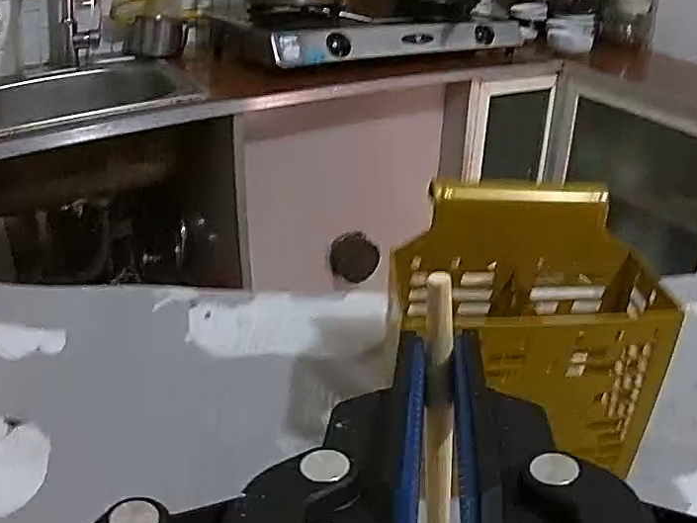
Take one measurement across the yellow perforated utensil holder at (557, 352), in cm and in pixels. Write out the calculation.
Real size ≈ 16.6 cm
Opposite edges: (431, 202), (664, 382)
Size in pixels = √((664 − 431)² + (382 − 202)²) = 294 px
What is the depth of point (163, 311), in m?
0.45
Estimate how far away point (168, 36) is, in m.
1.29
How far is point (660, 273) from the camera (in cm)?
151.5
